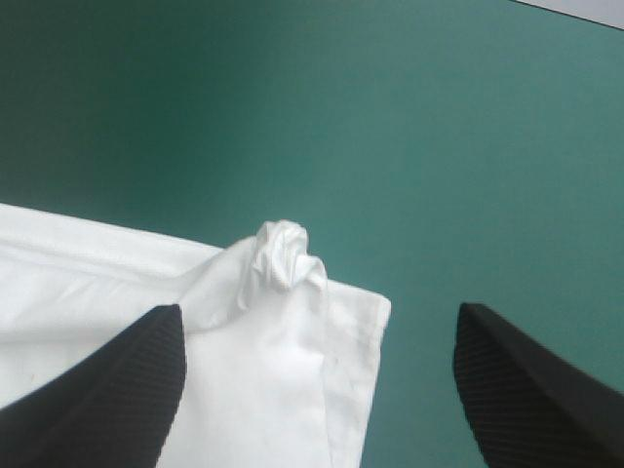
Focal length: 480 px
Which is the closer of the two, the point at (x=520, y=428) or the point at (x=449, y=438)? the point at (x=520, y=428)
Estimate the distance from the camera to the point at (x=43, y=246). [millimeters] 268 mm
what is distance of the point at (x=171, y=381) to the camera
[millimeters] 112 mm
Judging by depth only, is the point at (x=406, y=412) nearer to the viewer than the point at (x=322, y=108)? yes
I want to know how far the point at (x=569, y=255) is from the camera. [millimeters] 309 mm
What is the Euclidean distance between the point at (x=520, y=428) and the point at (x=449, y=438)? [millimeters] 194 mm
